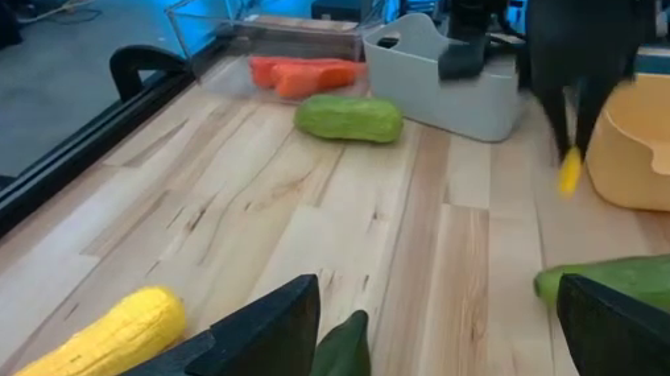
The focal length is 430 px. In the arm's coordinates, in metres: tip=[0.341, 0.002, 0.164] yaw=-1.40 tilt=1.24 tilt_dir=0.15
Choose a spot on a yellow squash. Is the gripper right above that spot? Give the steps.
Yellow squash: pixel (141, 325)
Spot straight below the gripper: below the image
Offset right in the image ≈ -0.161 m
Offset up in the image ≈ 0.086 m
Image right, in the arm's axes = (cos(yaw), sin(yaw)) = (cos(-1.40), sin(-1.40)) = (0.170, -0.985)
Image up, in the arm's axes = (-sin(yaw), cos(yaw)) = (0.985, 0.170)
Move = offset right × image right + offset up × image up = -0.161 × (0.170, -0.985) + 0.086 × (0.985, 0.170) = (0.057, 0.173) m
New position = tip + move = (0.341, 0.002) + (0.057, 0.173) = (0.398, 0.175) m
Length of the move = √(0.057² + 0.173²) = 0.182 m
Lined up (within 0.02 m)? 0.182 ≥ 0.02, so no
